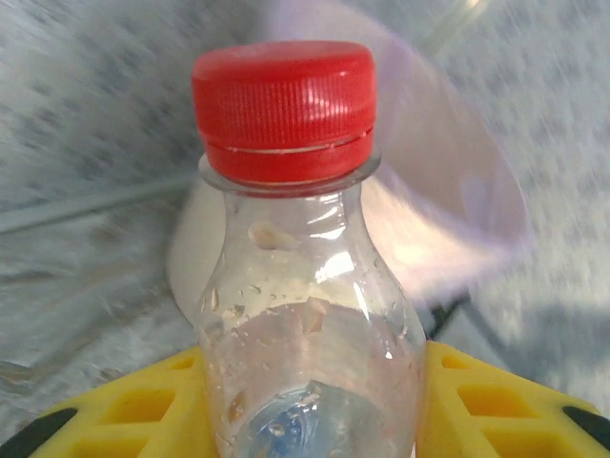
- Does the surface at (x=68, y=138) lie farther from the camera than the surface at (x=304, y=310)?
Options: No | Yes
- Yes
- What's the spatial distance between the surface at (x=304, y=310) and the surface at (x=541, y=236)?
Options: 73.1cm | 44.0cm | 26.5cm
- 73.1cm
- Distance of the surface at (x=541, y=236) from the lens?
Options: 231.5cm | 430.9cm | 124.3cm | 66.8cm
- 66.8cm
- How far back from the lens is the surface at (x=152, y=181)?
Options: 49.5cm | 104.5cm
- 49.5cm
